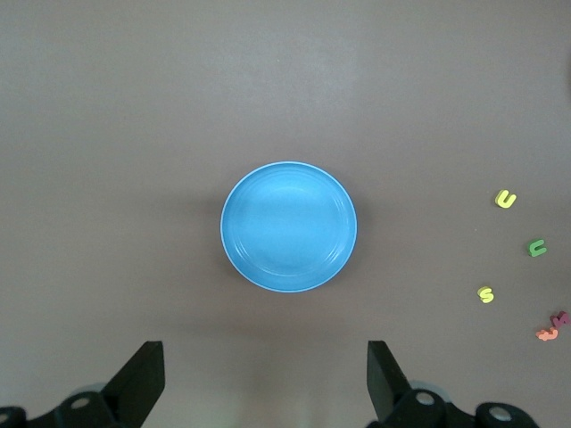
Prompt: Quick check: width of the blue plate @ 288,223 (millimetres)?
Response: About 196 millimetres

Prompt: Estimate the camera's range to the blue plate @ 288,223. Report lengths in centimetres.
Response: About 51.8 centimetres

